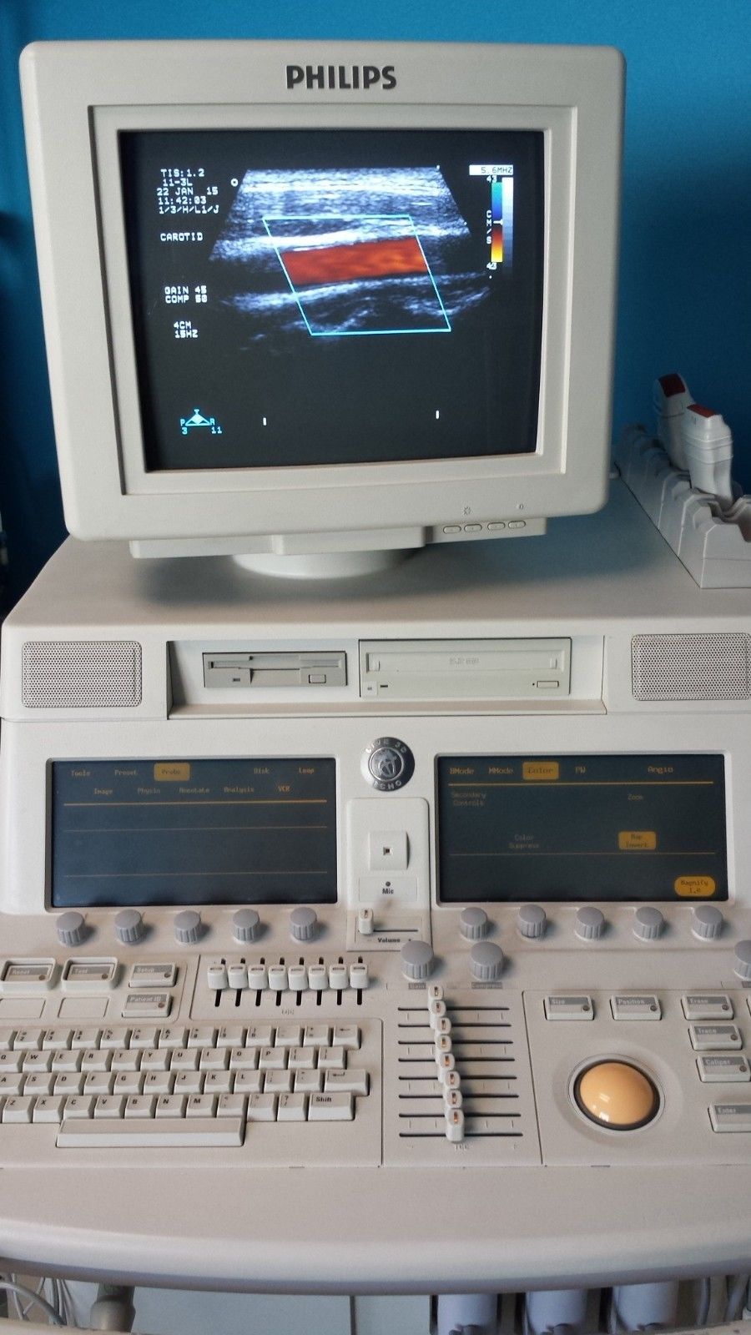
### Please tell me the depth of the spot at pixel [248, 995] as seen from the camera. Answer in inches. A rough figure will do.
Maybe 45 inches.

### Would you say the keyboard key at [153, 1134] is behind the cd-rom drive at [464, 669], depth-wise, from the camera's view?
nope

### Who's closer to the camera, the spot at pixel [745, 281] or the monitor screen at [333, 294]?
Pretty sure it's the monitor screen at [333, 294].

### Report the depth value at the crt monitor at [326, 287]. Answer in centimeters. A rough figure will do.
115 centimeters from the camera.

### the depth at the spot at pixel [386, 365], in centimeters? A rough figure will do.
117 centimeters from the camera.

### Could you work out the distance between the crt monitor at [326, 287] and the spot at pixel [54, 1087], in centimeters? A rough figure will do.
Roughly 56 centimeters.

